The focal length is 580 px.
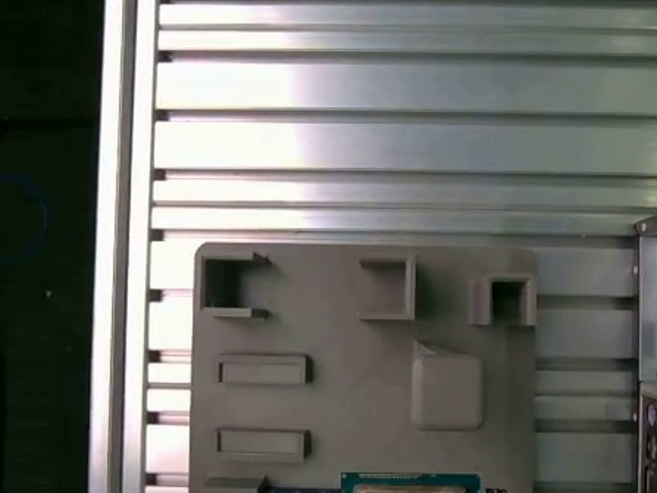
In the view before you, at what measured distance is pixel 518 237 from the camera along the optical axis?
37.1 cm

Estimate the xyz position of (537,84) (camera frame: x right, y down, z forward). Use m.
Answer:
(0.138, -0.106, 0.381)

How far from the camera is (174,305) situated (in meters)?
0.389

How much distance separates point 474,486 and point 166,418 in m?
0.278

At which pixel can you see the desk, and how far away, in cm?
(350, 83), 39.4 cm

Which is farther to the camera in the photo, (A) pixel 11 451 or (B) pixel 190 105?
(A) pixel 11 451

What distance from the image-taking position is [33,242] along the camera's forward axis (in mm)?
1308

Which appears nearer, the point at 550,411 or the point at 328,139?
the point at 550,411

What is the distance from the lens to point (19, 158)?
1.335m

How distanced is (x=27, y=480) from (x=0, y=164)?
26.87 inches

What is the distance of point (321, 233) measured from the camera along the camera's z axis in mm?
385

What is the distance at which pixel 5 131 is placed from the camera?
1211mm

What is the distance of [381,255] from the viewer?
33.8 cm

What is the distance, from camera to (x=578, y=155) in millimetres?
373

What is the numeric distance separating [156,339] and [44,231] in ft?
3.445

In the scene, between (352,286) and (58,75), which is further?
(58,75)

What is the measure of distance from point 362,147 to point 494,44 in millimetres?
111

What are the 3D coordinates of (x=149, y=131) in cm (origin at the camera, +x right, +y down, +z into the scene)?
(-11.8, -7.5, 40.3)
